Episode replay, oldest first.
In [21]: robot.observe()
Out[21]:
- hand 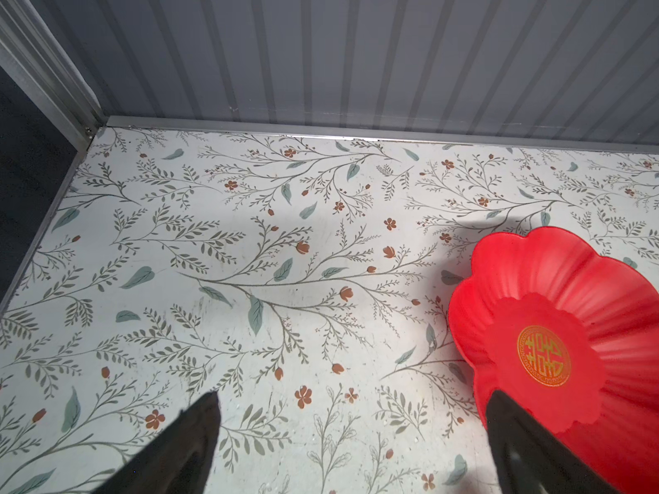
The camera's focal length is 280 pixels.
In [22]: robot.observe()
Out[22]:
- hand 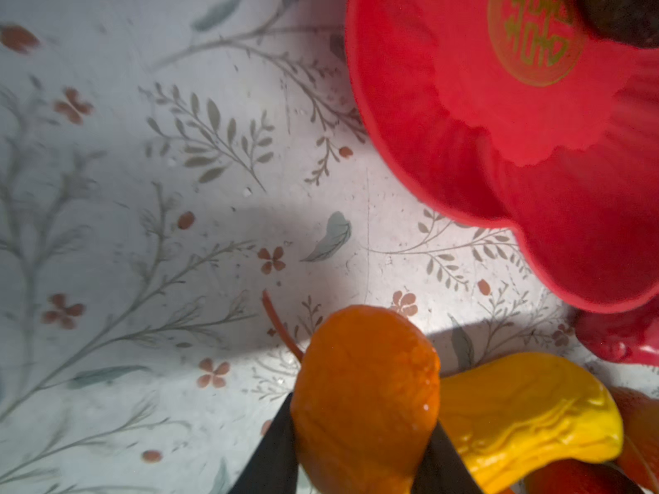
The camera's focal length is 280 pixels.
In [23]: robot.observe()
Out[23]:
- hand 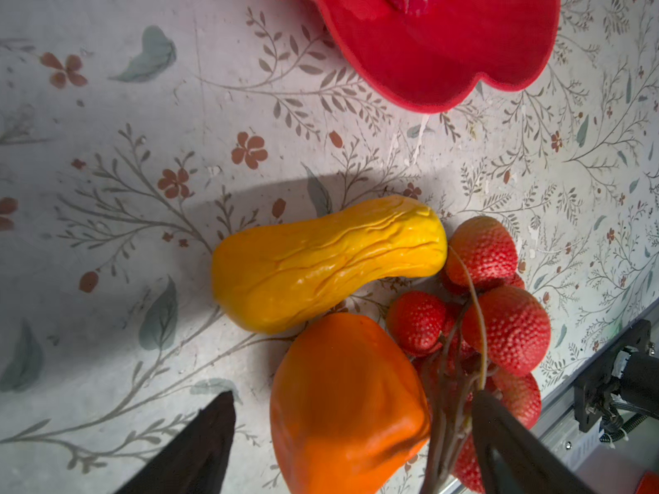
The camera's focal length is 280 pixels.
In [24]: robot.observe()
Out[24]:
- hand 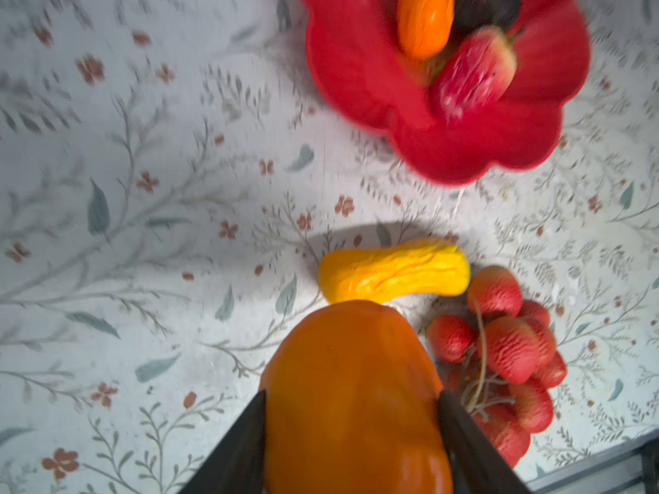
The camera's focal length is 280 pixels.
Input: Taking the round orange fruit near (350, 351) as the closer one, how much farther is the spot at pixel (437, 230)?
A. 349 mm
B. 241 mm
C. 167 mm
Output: C
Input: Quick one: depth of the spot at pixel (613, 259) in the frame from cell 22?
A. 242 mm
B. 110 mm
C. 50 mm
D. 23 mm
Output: B
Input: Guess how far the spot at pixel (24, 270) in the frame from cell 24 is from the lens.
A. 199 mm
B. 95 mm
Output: A
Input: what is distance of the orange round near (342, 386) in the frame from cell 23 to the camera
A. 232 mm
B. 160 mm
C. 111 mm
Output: C
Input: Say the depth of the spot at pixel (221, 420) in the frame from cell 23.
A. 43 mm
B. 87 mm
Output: B
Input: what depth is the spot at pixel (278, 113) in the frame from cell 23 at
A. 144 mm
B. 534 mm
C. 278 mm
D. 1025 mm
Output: A
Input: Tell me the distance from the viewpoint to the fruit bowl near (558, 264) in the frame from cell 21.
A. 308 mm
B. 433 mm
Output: A
